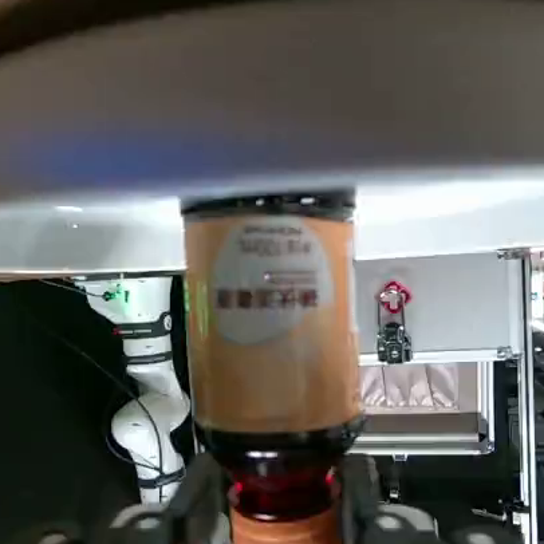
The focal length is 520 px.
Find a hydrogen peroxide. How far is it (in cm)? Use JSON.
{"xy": [272, 328], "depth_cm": 11.3}
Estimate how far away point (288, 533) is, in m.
0.12
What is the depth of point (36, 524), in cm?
102.1
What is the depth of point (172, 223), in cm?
19.0
